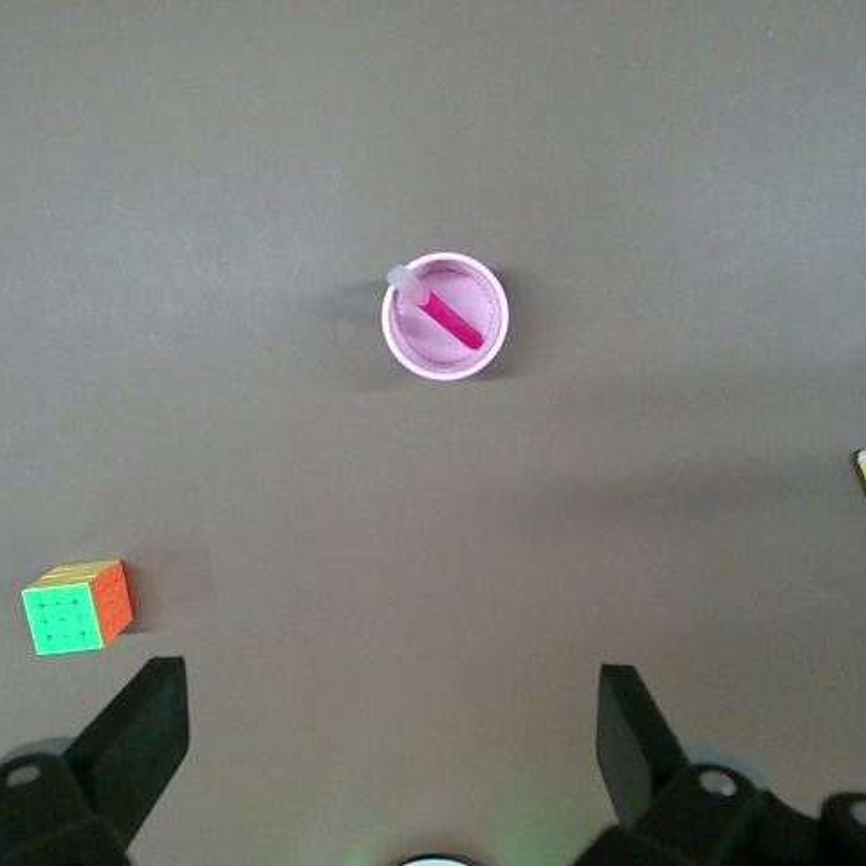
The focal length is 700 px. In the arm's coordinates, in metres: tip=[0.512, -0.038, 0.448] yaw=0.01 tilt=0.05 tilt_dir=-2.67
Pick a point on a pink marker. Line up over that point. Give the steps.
Pink marker: pixel (401, 278)
Where the gripper would land: (446, 455)
Gap right in the picture: about -0.025 m
Gap up in the picture: about 0.138 m
Picture right, in the arm's axes = (cos(yaw), sin(yaw)) = (cos(0.01), sin(0.01)) = (1.000, 0.010)
Picture up, in the arm's axes = (-sin(yaw), cos(yaw)) = (-0.010, 1.000)
Move = gap right * picture right + gap up * picture up = -0.025 * (1.000, 0.010) + 0.138 * (-0.010, 1.000) = (-0.026, 0.138) m
New position = tip + move = (0.512, -0.038) + (-0.026, 0.138) = (0.486, 0.100) m
Distance to move = sqrt((-0.026)^2 + 0.138^2) = 0.140 m
Already lined up (within 0.02 m)? 0.140 >= 0.02, so no
